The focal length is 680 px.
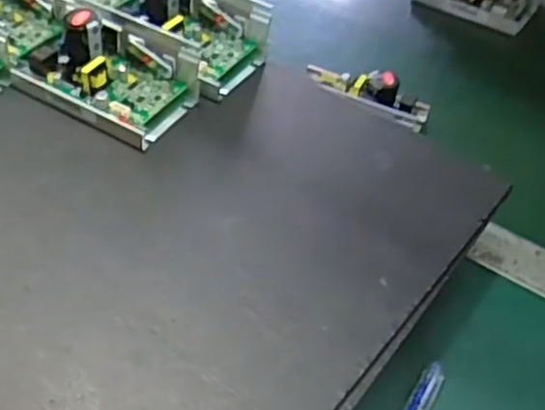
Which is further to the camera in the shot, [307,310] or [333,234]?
[333,234]

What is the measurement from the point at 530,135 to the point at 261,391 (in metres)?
1.038

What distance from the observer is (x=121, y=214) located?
1.483 feet

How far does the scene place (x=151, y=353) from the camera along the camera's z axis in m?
0.382

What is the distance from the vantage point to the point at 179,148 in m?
0.504

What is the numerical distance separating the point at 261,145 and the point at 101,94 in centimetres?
12.5

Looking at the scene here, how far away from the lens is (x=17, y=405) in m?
0.348

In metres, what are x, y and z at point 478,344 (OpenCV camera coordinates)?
(0.147, 0.101, 0.501)

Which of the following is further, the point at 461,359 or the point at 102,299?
the point at 461,359

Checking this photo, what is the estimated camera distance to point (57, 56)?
0.518 m

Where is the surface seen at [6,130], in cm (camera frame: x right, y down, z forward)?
(-19.9, -5.6, 49.7)

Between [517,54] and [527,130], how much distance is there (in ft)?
0.443

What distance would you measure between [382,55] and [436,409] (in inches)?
17.25

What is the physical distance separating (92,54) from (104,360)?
0.819 feet

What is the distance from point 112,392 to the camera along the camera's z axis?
0.362 m

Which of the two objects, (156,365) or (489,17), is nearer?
(156,365)

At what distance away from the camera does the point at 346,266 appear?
44.9 cm

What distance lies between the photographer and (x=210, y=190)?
480 millimetres

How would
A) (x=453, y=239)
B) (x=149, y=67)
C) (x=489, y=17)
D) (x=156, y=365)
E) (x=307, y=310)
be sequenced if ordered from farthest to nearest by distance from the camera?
(x=489, y=17) > (x=149, y=67) > (x=453, y=239) > (x=307, y=310) > (x=156, y=365)

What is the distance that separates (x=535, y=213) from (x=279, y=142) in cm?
88.7

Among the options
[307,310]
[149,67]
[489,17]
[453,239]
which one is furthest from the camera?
[489,17]

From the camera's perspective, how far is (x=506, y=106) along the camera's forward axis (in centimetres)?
128.7

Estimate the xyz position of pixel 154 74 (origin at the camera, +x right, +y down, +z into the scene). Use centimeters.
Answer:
(-9.3, -10.1, 53.5)
